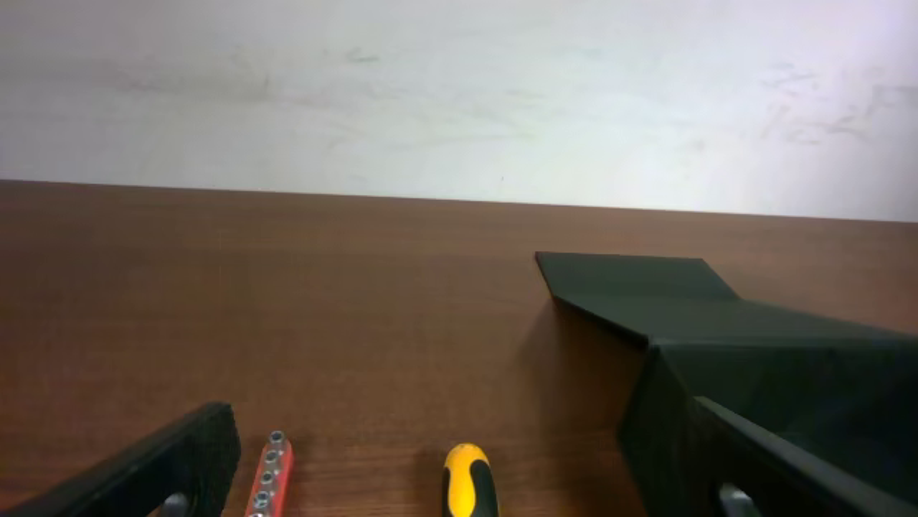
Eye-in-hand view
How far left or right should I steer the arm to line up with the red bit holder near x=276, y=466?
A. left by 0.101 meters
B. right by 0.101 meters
A

